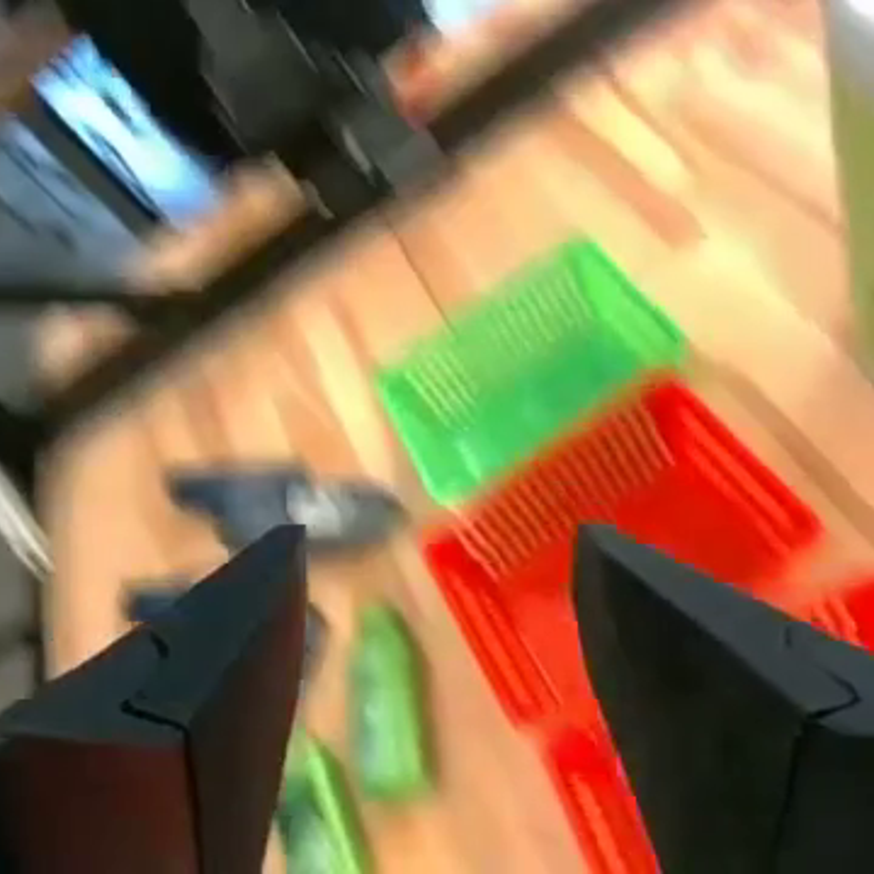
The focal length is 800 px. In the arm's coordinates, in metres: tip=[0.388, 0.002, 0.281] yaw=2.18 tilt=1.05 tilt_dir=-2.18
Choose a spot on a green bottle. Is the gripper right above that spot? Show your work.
Green bottle: at (392, 751)
Where the gripper would land: (776, 829)
Error right in the picture ~ -0.162 m
Error up in the picture ~ 0.042 m
Picture right, in the arm's axes = (cos(yaw), sin(yaw)) = (cos(2.18), sin(2.18)) = (-0.572, 0.820)
Picture up, in the arm's axes = (-sin(yaw), cos(yaw)) = (-0.820, -0.572)
Move = error right * picture right + error up * picture up = -0.162 * (-0.572, 0.820) + 0.042 * (-0.820, -0.572) = (0.058, -0.157) m
Target = tip + move = (0.388, 0.002) + (0.058, -0.157) = (0.446, -0.155) m
Distance to move = sqrt(0.058**2 + (-0.157)**2) = 0.167 m
Lined up (within 0.02 m)? 0.167 >= 0.02, so no
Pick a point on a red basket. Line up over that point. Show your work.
Red basket: at (865, 615)
Where the gripper would land: (776, 829)
Error right in the picture ~ 0.056 m
Error up in the picture ~ 0.067 m
Picture right, in the arm's axes = (cos(yaw), sin(yaw)) = (cos(2.18), sin(2.18)) = (-0.572, 0.820)
Picture up, in the arm's axes = (-sin(yaw), cos(yaw)) = (-0.820, -0.572)
Move = error right * picture right + error up * picture up = 0.056 * (-0.572, 0.820) + 0.067 * (-0.820, -0.572) = (-0.087, 0.008) m
Target = tip + move = (0.388, 0.002) + (-0.087, 0.008) = (0.301, 0.010) m
Distance to move = sqrt((-0.087)**2 + 0.008**2) = 0.087 m
Lined up before the move (within 0.02 m)? 0.087 >= 0.02, so no
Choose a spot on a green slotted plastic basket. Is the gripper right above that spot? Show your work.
Green slotted plastic basket: at (494, 384)
Where the gripper would land: (776, 829)
Error right in the picture ~ -0.100 m
Error up in the picture ~ 0.262 m
Picture right, in the arm's axes = (cos(yaw), sin(yaw)) = (cos(2.18), sin(2.18)) = (-0.572, 0.820)
Picture up, in the arm's axes = (-sin(yaw), cos(yaw)) = (-0.820, -0.572)
Move = error right * picture right + error up * picture up = -0.100 * (-0.572, 0.820) + 0.262 * (-0.820, -0.572) = (-0.158, -0.232) m
Target = tip + move = (0.388, 0.002) + (-0.158, -0.232) = (0.230, -0.230) m
Distance to move = sqrt((-0.158)**2 + (-0.232)**2) = 0.281 m
Lined up (within 0.02 m)? 0.281 >= 0.02, so no
